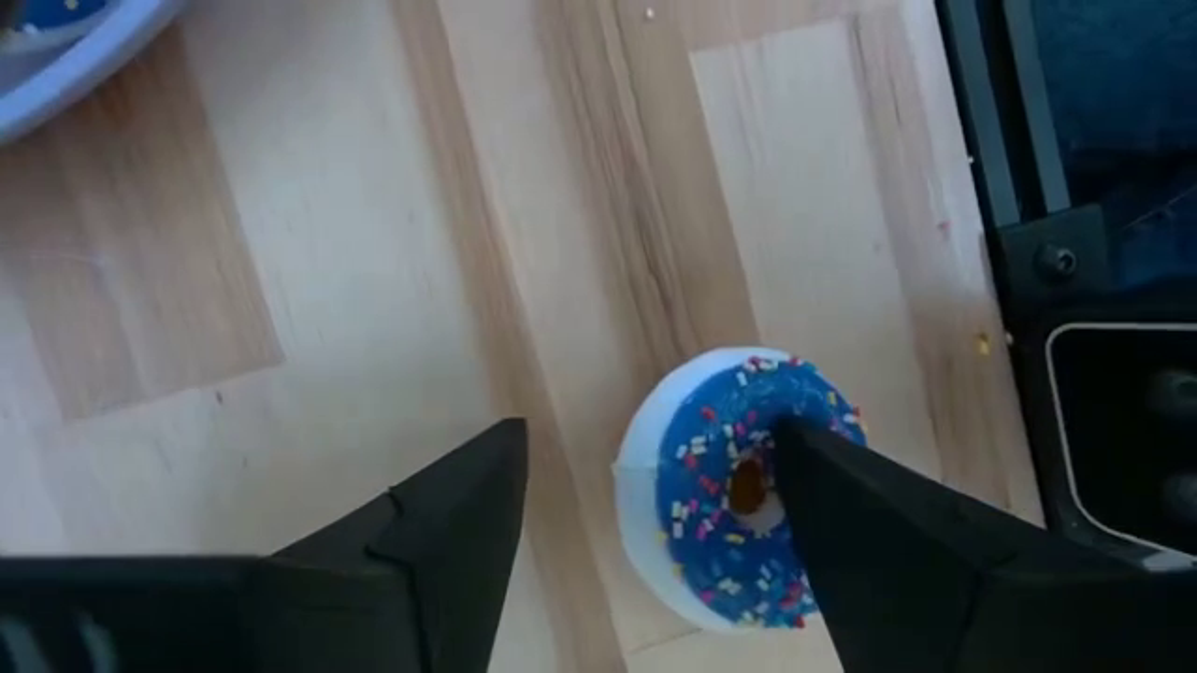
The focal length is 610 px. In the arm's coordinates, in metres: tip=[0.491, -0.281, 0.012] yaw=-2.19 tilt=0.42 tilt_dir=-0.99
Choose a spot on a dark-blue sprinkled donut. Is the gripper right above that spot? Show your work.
Dark-blue sprinkled donut: pixel (734, 490)
Going straight down, the gripper lands at: (659, 449)
Gap right in the picture ≈ 0.010 m
Gap up in the picture ≈ -0.005 m
Picture right, in the arm's axes = (cos(yaw), sin(yaw)) = (cos(-2.19), sin(-2.19)) = (-0.580, -0.814)
Picture up, in the arm's axes = (-sin(yaw), cos(yaw)) = (0.814, -0.580)
Move = gap right · picture right + gap up · picture up = 0.010 · (-0.580, -0.814) + (-0.005) · (0.814, -0.580) = (-0.010, -0.005) m
New position = tip + move = (0.491, -0.281) + (-0.010, -0.005) = (0.481, -0.286) m
Distance to move = √((-0.010)² + (-0.005)²) = 0.011 m
Lined up (within 0.02 m)? 0.011 < 0.02, so yes
